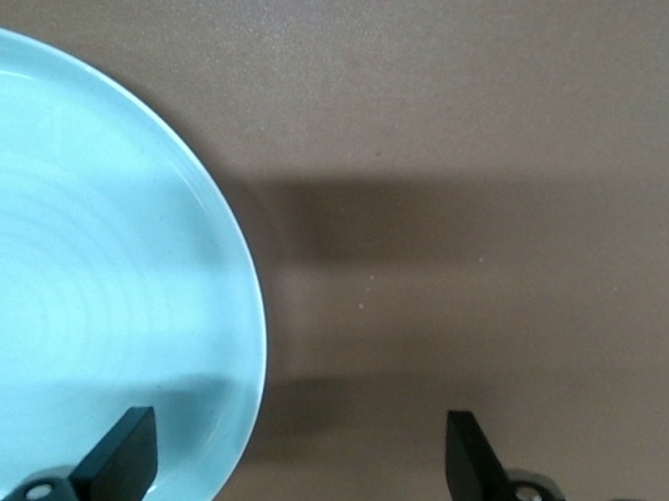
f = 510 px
Give me the range from the camera to the surface at (360, 293).
[A] 14 in
[B] 10 in
[C] 7 in

C

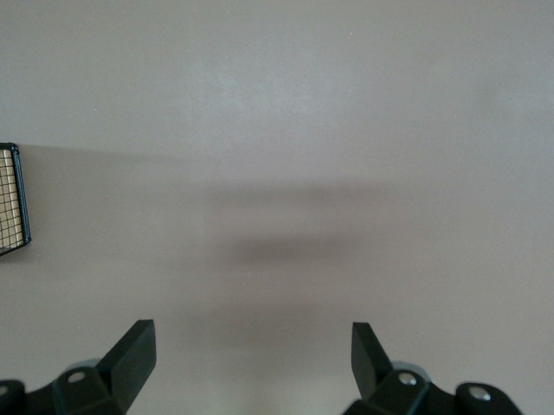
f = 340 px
Give me the range from the camera to the surface at (144, 110).
[A] 30 in
[B] 69 in
[C] 45 in
[D] 20 in

D

